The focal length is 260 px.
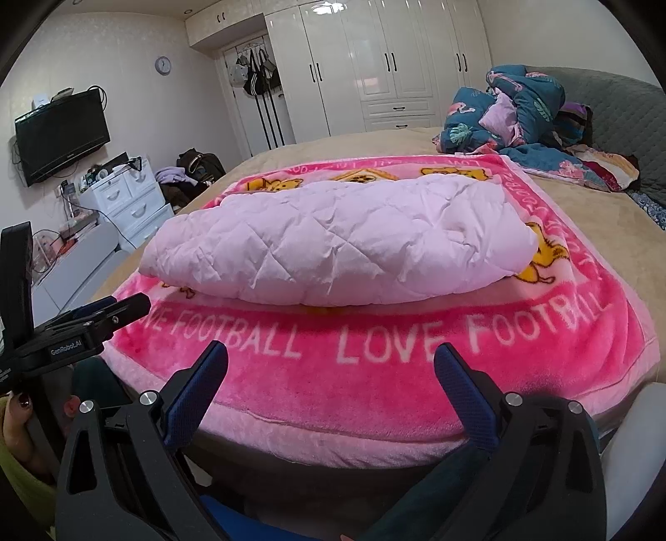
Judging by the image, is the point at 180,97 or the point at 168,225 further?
the point at 180,97

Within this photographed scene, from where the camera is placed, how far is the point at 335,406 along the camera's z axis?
222 mm

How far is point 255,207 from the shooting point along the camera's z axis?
37.4 centimetres

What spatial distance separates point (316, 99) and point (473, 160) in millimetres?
2223

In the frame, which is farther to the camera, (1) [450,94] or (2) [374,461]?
(1) [450,94]

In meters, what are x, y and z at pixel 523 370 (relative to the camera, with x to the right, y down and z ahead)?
(0.187, 0.094, 0.183)

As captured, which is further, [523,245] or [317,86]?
[317,86]

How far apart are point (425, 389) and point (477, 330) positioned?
0.297ft

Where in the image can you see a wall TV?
(58,133)

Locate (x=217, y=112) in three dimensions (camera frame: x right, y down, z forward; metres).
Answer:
(-1.504, -2.113, 2.627)

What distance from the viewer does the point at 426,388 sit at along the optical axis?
8.39 inches

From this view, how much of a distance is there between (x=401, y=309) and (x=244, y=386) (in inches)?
8.11

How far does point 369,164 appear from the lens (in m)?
0.83

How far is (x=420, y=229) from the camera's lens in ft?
0.87

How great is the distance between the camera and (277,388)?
0.25m

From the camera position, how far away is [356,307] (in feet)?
1.04

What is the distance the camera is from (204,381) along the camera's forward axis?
0.09 m

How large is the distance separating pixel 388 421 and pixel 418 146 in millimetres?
1204
